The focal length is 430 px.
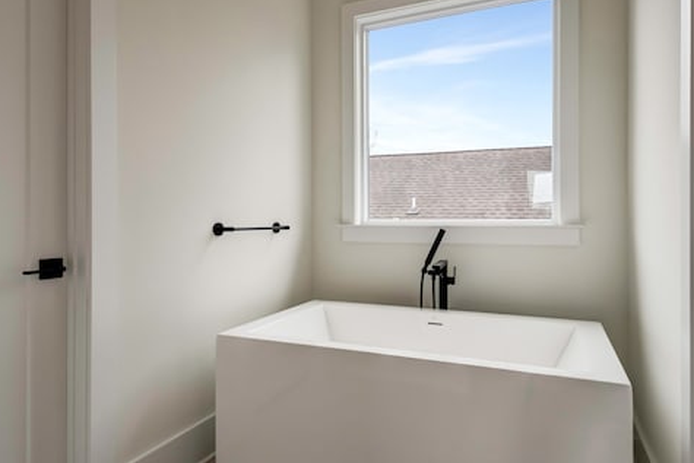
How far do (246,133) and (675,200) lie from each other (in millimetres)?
1874

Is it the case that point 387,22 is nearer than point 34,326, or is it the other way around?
point 34,326

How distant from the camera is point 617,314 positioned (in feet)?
6.74

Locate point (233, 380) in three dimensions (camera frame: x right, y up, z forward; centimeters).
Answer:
(-46, -61, 181)

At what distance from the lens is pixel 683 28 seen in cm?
110

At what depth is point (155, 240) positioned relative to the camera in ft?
5.84

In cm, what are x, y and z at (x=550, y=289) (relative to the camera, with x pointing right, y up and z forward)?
(107, -31, 218)

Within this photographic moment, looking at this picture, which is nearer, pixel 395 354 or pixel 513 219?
pixel 395 354

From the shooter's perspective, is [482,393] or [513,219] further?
[513,219]

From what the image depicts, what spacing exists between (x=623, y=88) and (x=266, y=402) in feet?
7.17

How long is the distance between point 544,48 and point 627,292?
1.36 m

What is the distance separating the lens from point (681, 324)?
1142 millimetres

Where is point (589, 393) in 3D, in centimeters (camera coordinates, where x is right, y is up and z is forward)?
(73, -48, 123)

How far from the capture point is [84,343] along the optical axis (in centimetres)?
154

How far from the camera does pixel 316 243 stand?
283 cm

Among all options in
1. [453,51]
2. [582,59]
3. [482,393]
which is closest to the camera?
[482,393]

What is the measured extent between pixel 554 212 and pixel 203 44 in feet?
6.30

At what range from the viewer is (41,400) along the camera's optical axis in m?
1.50

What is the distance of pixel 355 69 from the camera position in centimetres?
270

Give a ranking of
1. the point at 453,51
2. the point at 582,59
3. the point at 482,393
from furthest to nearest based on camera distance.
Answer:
the point at 453,51 → the point at 582,59 → the point at 482,393

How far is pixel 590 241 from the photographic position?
2099 mm

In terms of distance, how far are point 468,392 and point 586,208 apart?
1.28 metres

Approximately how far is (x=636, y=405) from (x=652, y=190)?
110cm
